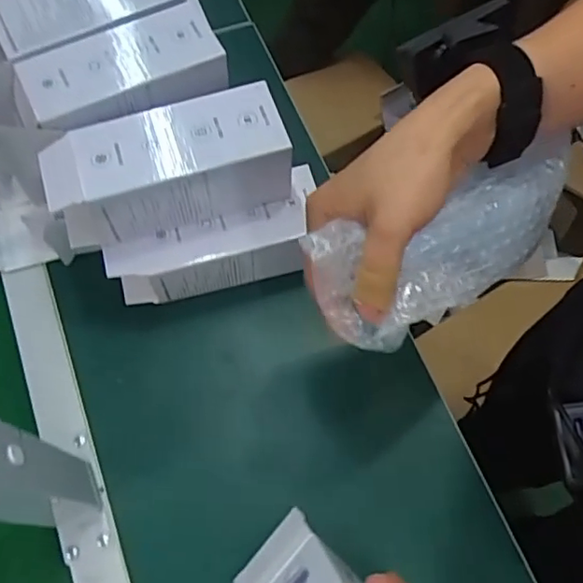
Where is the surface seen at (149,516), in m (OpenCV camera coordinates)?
(-0.118, 0.187, 0.499)

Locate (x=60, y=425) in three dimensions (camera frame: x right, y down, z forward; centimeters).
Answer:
(-19.7, 11.4, 50.9)

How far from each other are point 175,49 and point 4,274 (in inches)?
10.12

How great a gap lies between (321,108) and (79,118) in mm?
705

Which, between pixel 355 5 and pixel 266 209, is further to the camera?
pixel 355 5

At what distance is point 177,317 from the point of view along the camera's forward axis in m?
0.556

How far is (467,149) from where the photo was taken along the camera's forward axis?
34.0 centimetres

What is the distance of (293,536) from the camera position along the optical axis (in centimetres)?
41.1

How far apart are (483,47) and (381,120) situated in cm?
80.0

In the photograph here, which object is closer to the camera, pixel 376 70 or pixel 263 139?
pixel 263 139

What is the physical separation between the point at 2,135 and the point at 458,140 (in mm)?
345

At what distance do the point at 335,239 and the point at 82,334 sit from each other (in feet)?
1.051

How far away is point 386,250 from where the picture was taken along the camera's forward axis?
319mm

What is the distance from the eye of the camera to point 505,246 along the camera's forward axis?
36.5 centimetres

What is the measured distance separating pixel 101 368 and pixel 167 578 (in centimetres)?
18.6

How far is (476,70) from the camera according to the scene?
1.075 feet

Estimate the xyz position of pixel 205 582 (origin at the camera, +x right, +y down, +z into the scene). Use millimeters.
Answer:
(-70, 236, 484)

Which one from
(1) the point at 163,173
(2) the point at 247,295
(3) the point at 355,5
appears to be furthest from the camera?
(3) the point at 355,5

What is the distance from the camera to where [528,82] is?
32.5cm

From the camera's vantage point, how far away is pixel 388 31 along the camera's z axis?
173.5 centimetres

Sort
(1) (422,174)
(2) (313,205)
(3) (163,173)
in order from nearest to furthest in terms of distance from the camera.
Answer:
(1) (422,174) → (2) (313,205) → (3) (163,173)

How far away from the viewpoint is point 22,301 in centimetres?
54.8
